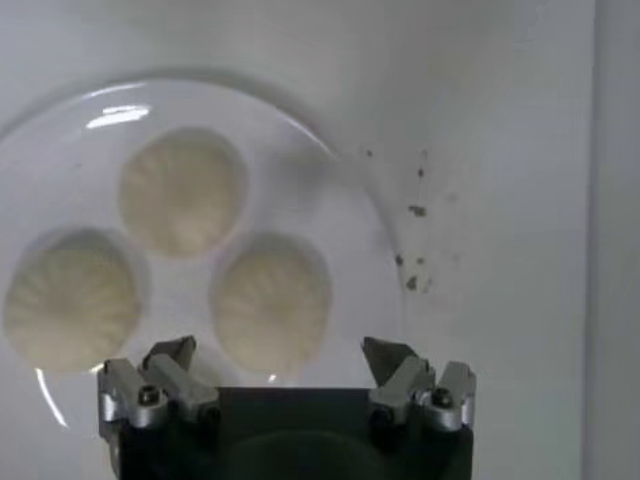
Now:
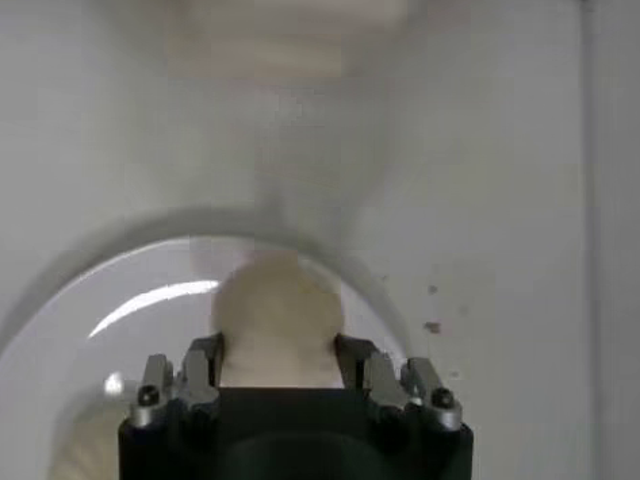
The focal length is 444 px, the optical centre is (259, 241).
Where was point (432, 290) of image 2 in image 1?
[420, 173]
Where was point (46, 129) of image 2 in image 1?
out of view
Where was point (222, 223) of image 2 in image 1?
[197, 79]
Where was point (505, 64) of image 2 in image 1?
out of view
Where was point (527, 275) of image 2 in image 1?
[525, 167]
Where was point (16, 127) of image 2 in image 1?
out of view
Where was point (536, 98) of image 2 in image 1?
out of view
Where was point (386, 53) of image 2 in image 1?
out of view
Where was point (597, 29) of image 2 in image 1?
out of view
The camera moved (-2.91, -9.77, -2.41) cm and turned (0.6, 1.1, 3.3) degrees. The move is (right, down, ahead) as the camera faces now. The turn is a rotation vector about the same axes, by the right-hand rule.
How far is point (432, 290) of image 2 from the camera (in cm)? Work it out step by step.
Same point in image 1: (420, 173)
Lens distortion: small
With the camera's turn undone = (420, 173) rotated by (-0.6, -1.1, -3.3) degrees = (406, 169)
Shift in y = 169 - 290 = -121 px
Pixels from centre = 169 - 241 = -72 px
Depth = (focal length × move down - pixels from centre × move ahead) / shift = (444 × (-9.77) - (-72) × (-2.41)) / (-121) = (-4337.88 - 173.52) / (-121) = -4511.4 / (-121) = 37.3 cm
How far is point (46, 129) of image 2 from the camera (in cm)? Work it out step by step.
Same point in image 1: out of view, so can't triangulate
Depth by eye ≈ 32.9 cm
